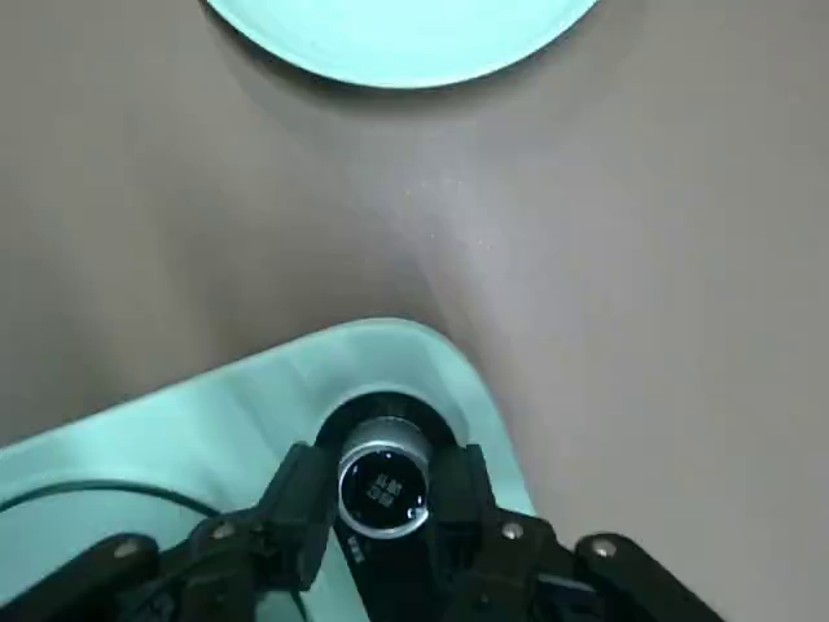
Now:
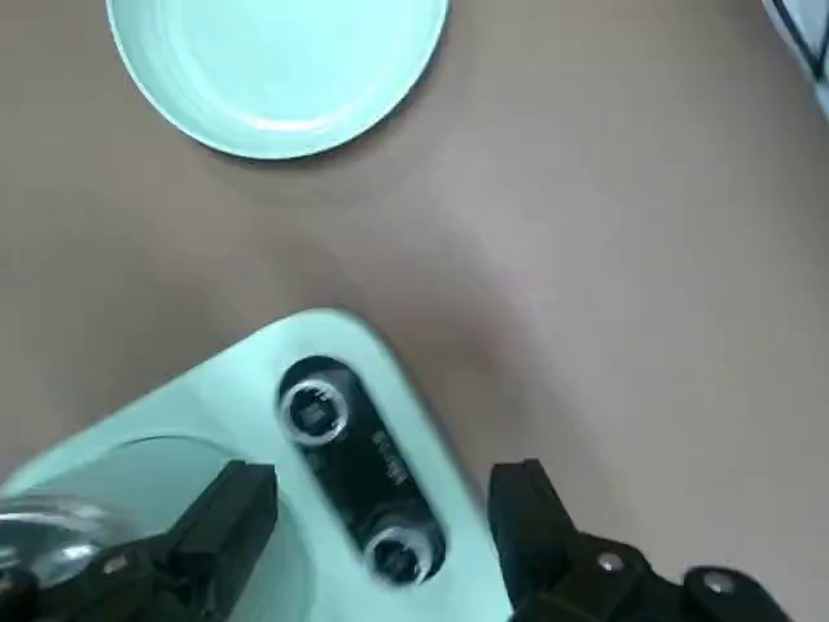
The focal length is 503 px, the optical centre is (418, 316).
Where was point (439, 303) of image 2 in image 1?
[540, 328]
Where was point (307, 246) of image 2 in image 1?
[364, 218]
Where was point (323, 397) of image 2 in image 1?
[403, 469]
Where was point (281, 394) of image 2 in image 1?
[326, 449]
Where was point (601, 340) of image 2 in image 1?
[746, 408]
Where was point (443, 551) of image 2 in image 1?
out of view
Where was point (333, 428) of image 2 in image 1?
[410, 520]
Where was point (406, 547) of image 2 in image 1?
out of view
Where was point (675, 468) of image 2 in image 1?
[813, 589]
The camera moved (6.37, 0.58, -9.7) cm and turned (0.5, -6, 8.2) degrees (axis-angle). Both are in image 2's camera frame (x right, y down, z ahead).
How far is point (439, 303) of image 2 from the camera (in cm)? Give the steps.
In image 1: (540, 328)
Lens distortion: small
Without the rotation = (540, 328) rotated by (-0.5, 6, -8.2) degrees = (598, 311)
Parallax in x = 598 - 439 = 159 px
Pixels from centre = 598 - 418 = 180 px
Depth = (focal length · move right - pixels from centre · move ahead) / parallax = (503 · 6.37 - 180 · (-9.7)) / 159 = (3204.11 - (-1746)) / 159 = 4950.11 / 159 = 31.1 cm
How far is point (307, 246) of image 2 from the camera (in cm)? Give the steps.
In image 1: (364, 218)
Lens distortion: small
Without the rotation = (364, 218) rotated by (-0.5, 6, -8.2) degrees = (404, 228)
Parallax in x = 404 - 307 = 97 px
Pixels from centre = 404 - 418 = -14 px
Depth = (focal length · move right - pixels from centre · move ahead) / parallax = (503 · 6.37 - (-14) · (-9.7)) / 97 = (3204.11 - 135.8) / 97 = 3068.31 / 97 = 31.6 cm
